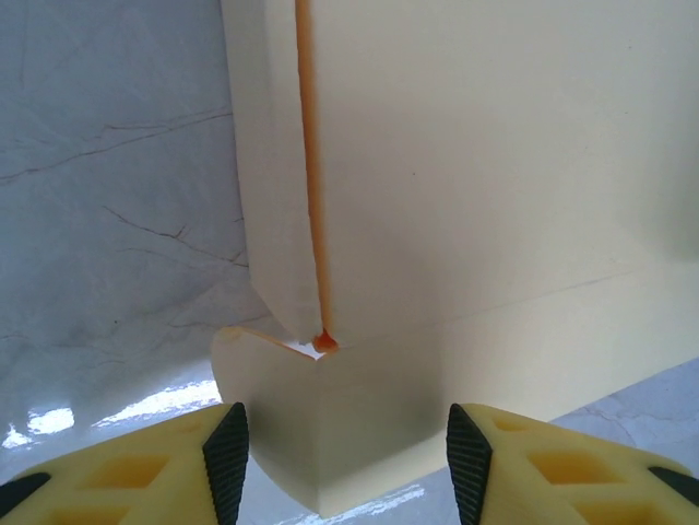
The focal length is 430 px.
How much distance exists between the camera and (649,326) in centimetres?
14.3

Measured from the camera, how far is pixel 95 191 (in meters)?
0.092

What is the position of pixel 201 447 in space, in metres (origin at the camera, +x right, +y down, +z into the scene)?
(-0.023, 0.030, 0.069)

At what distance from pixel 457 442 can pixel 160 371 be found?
7.2 centimetres

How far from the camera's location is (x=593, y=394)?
134mm

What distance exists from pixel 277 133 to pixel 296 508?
114 mm

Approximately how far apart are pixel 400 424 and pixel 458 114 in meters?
0.070

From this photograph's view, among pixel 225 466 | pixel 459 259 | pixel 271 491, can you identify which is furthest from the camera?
pixel 271 491

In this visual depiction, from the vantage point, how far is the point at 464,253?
9.9 cm

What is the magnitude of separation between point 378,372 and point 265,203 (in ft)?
0.138

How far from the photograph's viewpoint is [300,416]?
0.285ft

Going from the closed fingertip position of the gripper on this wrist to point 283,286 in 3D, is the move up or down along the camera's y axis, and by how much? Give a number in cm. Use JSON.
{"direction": "up", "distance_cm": 3.1}

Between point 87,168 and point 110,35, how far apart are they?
0.028 metres

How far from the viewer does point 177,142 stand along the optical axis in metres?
0.097

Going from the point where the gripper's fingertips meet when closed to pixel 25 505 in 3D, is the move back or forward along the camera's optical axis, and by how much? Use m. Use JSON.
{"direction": "back", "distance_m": 0.038}

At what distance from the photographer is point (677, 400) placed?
0.223 meters

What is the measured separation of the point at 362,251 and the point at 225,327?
4.6 centimetres

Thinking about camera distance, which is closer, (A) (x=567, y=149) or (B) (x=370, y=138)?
(B) (x=370, y=138)

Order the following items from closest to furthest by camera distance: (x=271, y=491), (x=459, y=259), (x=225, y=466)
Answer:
(x=225, y=466) → (x=459, y=259) → (x=271, y=491)

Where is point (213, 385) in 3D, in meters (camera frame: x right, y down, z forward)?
(-0.034, 0.032, 0.113)

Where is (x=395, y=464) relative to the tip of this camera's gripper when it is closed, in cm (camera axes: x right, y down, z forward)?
(1.1, 1.0, 0.4)

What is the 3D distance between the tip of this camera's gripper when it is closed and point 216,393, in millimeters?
40

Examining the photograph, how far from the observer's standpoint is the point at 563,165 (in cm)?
11.5

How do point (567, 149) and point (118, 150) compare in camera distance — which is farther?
point (567, 149)

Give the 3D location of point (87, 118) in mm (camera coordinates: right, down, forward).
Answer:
(-53, -30, 89)

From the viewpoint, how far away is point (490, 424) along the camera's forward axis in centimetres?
7.6
